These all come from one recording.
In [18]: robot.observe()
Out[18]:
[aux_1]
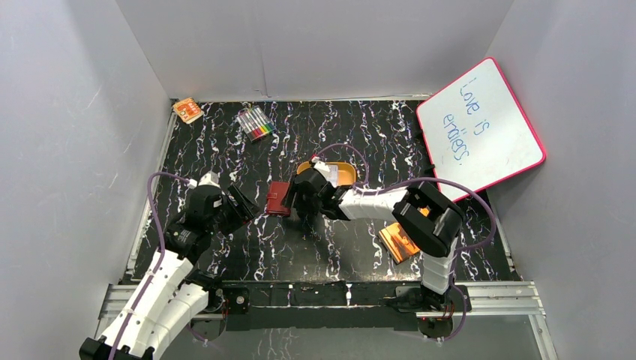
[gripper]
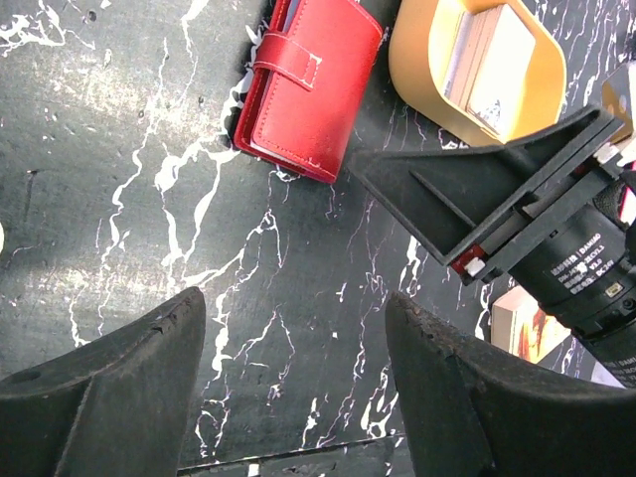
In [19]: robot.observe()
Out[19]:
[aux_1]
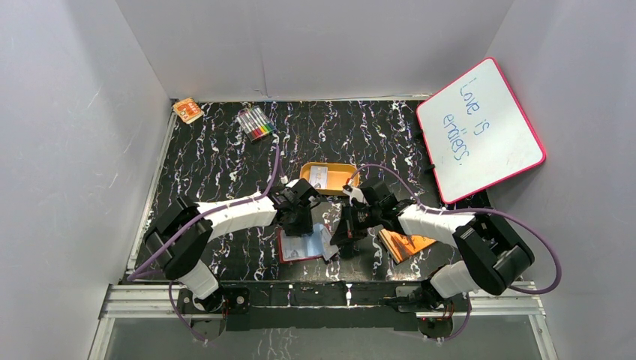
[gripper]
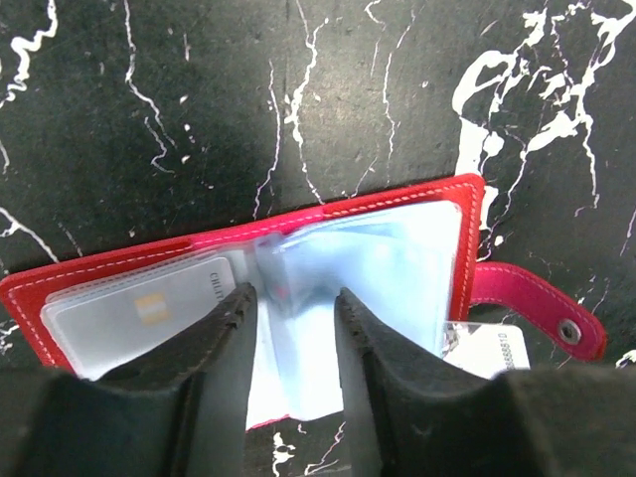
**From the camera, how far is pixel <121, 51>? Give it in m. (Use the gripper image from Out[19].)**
0.10 m

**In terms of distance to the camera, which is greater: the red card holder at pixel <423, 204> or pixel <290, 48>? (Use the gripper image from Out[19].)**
The red card holder at pixel <423, 204>

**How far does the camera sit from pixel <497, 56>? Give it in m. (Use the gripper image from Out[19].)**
0.13 m

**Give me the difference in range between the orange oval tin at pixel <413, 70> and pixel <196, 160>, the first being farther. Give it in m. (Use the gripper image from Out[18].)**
0.05 m

